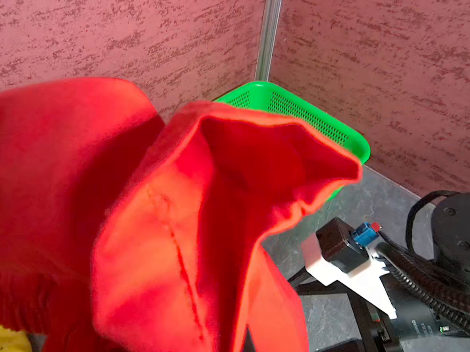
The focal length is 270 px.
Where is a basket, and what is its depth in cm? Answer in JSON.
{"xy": [257, 95], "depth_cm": 81.2}
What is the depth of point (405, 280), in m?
0.216
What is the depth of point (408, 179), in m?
0.719
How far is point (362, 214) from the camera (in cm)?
62.1
